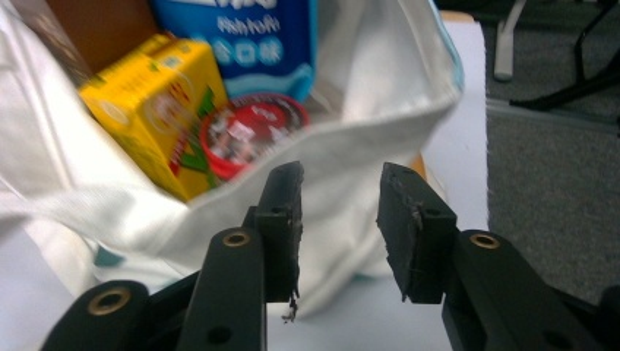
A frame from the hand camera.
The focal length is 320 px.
measured depth of the point at x=106, y=122:
17 cm
depth to the point at x=448, y=119:
29 cm
the point at x=231, y=81 depth estimate:
21 cm
